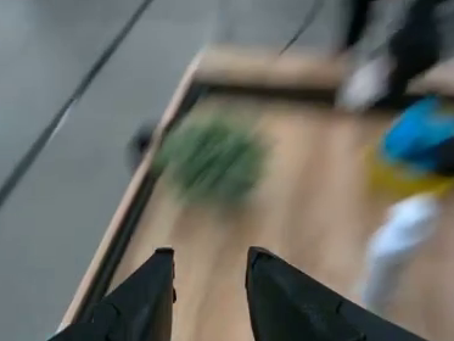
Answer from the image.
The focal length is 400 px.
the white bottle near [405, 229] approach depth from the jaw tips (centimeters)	22.0
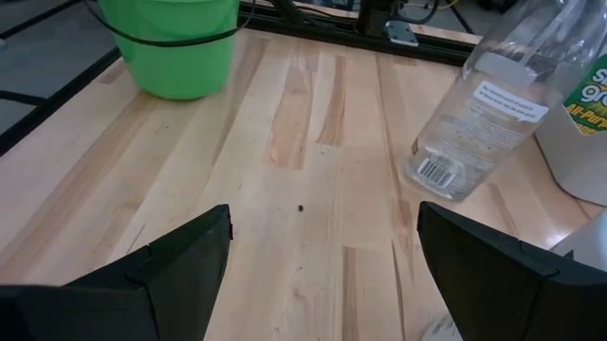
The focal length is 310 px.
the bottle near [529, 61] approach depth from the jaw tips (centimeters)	14.1
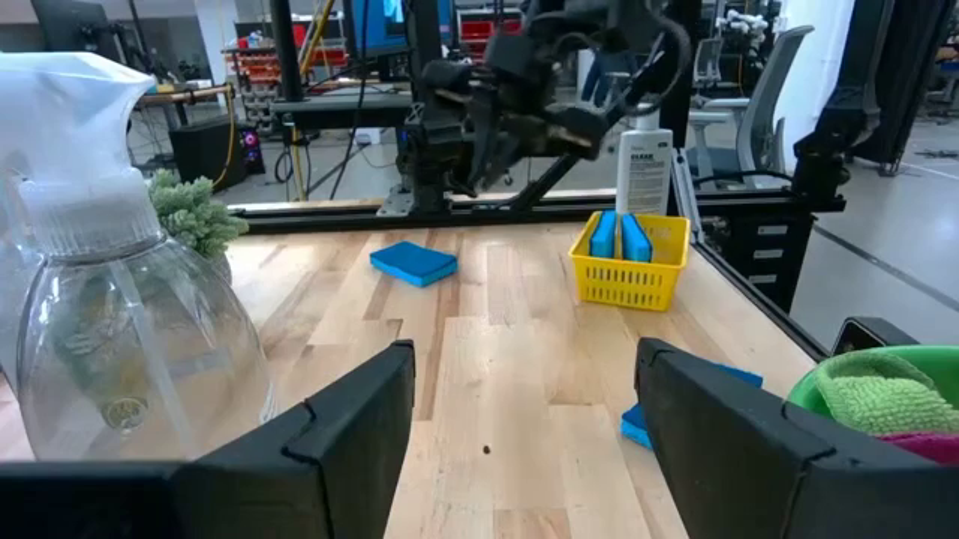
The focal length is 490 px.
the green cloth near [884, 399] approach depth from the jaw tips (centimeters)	2.9
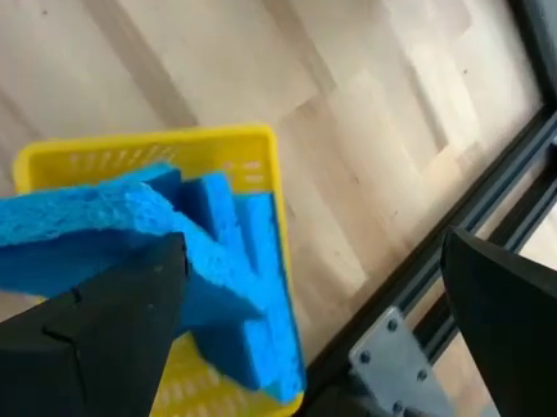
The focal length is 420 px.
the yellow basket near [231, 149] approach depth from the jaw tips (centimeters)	10.3
